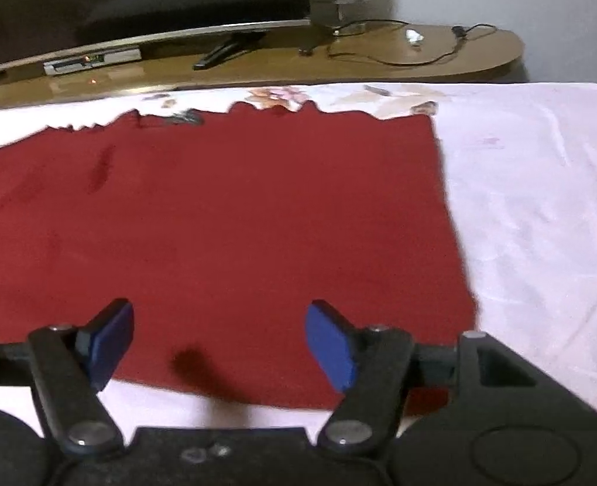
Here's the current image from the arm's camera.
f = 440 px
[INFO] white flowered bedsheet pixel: (573, 217)
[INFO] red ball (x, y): not in view
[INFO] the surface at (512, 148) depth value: 0.33 m
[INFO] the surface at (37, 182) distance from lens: 0.32 m
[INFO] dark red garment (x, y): (187, 229)
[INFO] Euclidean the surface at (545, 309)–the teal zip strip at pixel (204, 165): not in view
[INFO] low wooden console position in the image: (409, 53)
